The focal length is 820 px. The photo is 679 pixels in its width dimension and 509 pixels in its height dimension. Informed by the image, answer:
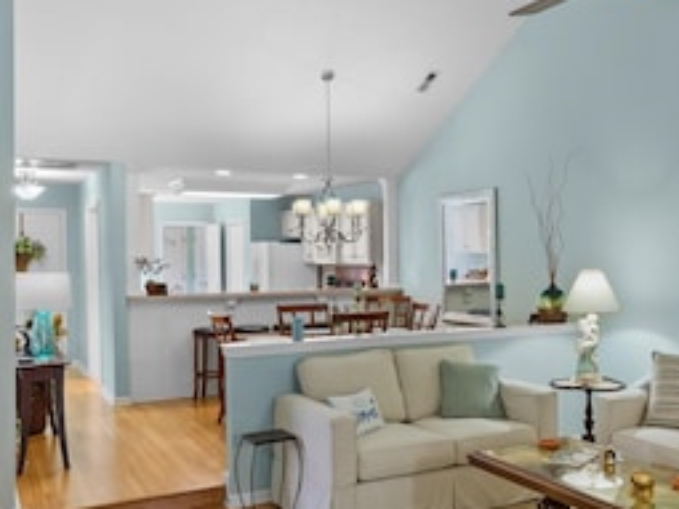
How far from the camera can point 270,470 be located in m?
5.17

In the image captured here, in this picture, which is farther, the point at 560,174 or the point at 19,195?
the point at 19,195

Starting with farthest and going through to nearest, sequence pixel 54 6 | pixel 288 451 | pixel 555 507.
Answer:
1. pixel 54 6
2. pixel 288 451
3. pixel 555 507

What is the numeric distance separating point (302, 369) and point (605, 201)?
2.71 meters

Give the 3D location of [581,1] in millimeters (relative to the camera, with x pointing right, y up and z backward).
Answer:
(1932, 2006, -6229)

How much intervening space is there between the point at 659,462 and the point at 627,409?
54cm

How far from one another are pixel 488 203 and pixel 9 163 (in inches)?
164

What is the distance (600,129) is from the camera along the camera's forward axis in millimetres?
6070

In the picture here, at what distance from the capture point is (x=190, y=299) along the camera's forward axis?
825 centimetres

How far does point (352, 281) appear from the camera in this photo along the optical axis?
11.1 m

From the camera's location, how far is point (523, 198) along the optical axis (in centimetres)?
697

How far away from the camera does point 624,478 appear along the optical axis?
139 inches

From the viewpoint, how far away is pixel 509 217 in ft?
23.4

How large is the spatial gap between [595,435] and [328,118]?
392 centimetres

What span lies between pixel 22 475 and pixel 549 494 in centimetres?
367

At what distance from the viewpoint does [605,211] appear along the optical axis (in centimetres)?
604

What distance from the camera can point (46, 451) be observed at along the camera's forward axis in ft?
20.8

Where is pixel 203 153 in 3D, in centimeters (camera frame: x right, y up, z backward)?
(-123, 96, -803)

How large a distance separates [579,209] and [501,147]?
1.17 meters

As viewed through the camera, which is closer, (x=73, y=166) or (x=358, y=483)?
(x=358, y=483)

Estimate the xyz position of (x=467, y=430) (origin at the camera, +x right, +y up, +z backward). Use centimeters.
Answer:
(77, -103, -476)

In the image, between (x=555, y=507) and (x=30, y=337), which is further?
(x=30, y=337)

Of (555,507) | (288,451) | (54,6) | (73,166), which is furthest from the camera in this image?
(73,166)
